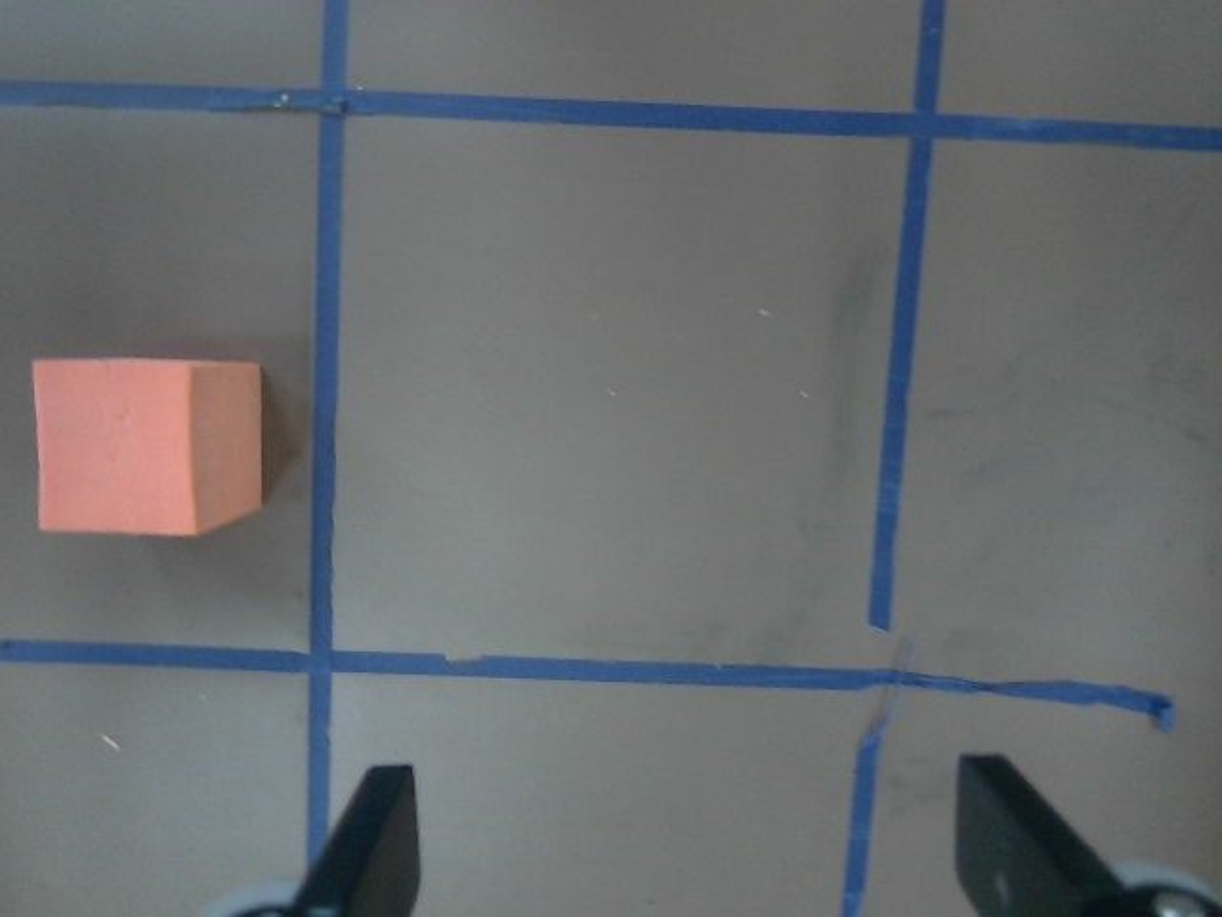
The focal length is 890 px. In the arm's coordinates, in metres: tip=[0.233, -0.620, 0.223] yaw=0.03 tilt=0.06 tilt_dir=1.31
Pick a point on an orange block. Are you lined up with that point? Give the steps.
Orange block: at (149, 444)
Where the gripper would land: (638, 568)
Error right in the image ≈ -0.176 m
Error up in the image ≈ 0.059 m
Image right, in the arm's axes = (cos(yaw), sin(yaw)) = (cos(0.03), sin(0.03)) = (1.000, 0.030)
Image up, in the arm's axes = (-sin(yaw), cos(yaw)) = (-0.030, 1.000)
Move = error right * image right + error up * image up = -0.176 * (1.000, 0.030) + 0.059 * (-0.030, 1.000) = (-0.178, 0.054) m
Goal = tip + move = (0.233, -0.620) + (-0.178, 0.054) = (0.055, -0.566) m
Distance to move = sqrt((-0.178)^2 + 0.054^2) = 0.186 m
Lined up (within 0.02 m)? 0.186 >= 0.02, so no
